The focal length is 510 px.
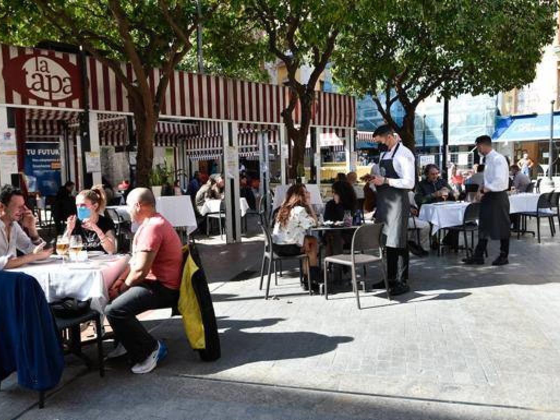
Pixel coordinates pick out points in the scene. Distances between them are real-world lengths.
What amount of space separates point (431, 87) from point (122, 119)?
8963mm

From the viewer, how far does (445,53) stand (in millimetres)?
13732

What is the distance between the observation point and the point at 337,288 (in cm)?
647

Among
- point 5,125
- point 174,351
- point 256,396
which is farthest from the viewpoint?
point 5,125

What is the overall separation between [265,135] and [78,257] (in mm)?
8188

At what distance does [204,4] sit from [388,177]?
607 cm

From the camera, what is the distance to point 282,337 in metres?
4.67

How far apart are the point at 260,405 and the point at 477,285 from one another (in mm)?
4115

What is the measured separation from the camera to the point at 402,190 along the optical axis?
6.07 m

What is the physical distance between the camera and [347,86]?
15889mm

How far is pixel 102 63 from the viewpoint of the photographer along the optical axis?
8.20m

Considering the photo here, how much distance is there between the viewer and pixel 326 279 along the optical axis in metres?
5.81

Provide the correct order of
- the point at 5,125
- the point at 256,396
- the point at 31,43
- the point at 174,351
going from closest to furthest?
the point at 256,396, the point at 174,351, the point at 5,125, the point at 31,43

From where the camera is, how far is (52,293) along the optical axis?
3.87m

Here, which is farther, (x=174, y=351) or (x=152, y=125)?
(x=152, y=125)

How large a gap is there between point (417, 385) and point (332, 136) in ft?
46.3

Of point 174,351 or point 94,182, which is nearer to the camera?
point 174,351

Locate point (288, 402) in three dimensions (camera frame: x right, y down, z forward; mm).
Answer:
(54, 1279, 3409)

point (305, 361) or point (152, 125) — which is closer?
point (305, 361)

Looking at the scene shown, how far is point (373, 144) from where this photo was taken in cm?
3521

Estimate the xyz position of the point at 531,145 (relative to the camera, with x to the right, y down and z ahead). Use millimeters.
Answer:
(14596, -3743, 29869)

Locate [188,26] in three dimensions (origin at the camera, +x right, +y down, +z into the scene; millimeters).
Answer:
(-1951, -3908, 10881)

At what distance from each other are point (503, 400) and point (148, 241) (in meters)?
2.70
